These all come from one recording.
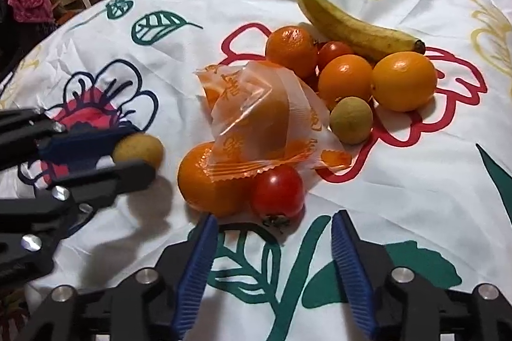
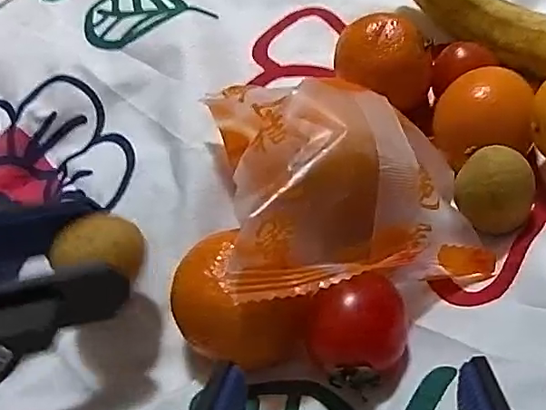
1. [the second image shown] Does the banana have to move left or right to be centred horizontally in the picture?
left
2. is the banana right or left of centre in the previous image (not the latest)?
right
